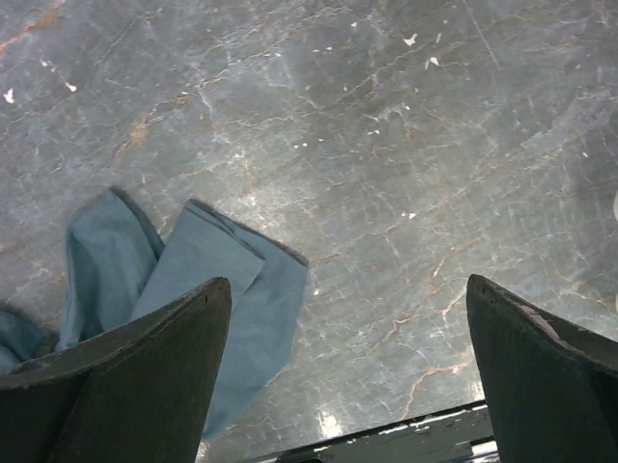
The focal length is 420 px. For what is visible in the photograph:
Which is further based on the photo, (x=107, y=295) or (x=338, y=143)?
(x=107, y=295)

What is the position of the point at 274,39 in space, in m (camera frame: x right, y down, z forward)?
(-0.026, -0.150, 0.329)

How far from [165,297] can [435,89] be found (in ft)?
0.92

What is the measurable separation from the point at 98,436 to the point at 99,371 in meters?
0.01

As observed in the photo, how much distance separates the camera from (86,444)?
0.07 meters

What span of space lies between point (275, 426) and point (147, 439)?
363 mm

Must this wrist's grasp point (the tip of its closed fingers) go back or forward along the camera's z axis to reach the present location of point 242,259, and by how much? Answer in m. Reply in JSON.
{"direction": "forward", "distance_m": 0.217}

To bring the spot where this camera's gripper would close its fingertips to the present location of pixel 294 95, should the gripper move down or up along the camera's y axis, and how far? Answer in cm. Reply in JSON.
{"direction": "up", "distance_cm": 12.9}

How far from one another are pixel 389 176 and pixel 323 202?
0.06 meters

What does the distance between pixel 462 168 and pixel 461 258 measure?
0.273 feet

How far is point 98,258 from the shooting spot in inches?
14.22

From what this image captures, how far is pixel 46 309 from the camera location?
394mm

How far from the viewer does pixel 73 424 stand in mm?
69

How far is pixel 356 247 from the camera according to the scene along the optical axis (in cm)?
37.1

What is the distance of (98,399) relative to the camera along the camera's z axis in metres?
0.08

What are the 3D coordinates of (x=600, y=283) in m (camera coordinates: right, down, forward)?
(0.281, 0.050, 0.374)

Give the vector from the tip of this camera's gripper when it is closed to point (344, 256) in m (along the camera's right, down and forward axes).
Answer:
(0.019, 0.003, 0.225)

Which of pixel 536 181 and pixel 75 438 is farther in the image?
pixel 536 181

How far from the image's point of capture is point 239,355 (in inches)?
14.92

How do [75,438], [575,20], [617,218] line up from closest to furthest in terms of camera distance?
[75,438]
[575,20]
[617,218]

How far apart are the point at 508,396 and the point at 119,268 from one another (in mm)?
331

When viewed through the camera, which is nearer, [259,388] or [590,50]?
[590,50]

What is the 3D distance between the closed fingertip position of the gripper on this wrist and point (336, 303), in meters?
0.24

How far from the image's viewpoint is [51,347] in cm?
40.0

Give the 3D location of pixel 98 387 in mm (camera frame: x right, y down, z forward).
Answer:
(-36, 27, 76)

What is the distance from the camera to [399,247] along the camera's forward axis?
0.37m

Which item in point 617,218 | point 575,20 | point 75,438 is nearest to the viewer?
point 75,438
